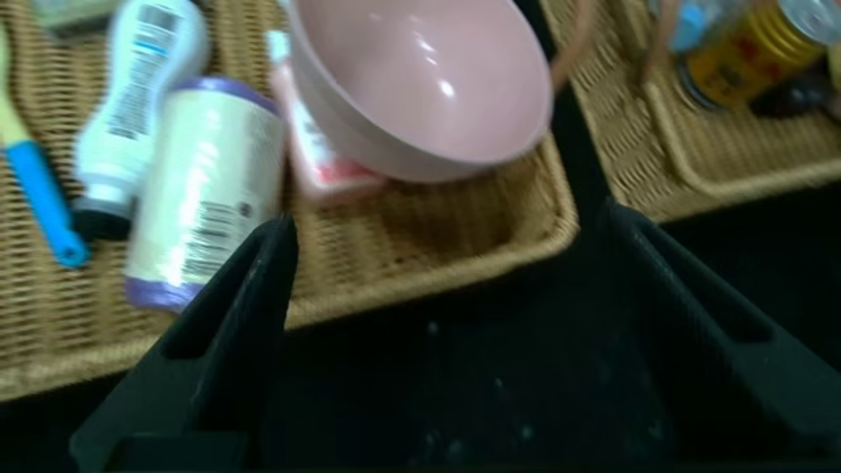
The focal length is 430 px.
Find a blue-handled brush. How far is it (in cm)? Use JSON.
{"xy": [24, 155], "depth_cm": 22.4}
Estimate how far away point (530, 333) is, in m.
0.29
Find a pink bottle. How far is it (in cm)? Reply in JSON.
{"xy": [334, 181], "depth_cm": 24.4}
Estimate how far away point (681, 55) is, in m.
0.37
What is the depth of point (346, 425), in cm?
24.9
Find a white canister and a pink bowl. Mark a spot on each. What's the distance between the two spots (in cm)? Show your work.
White canister: at (212, 195), depth: about 19.9 cm
Pink bowl: at (422, 71), depth: about 25.7 cm
Gap in the image plane: about 12.8 cm
Depth gap = 25.7 - 19.9 = 5.8 cm
Straight-line distance = sqrt(gap in the image plane^2 + depth gap^2) = sqrt(12.8^2 + 5.8^2) = 14.1 cm
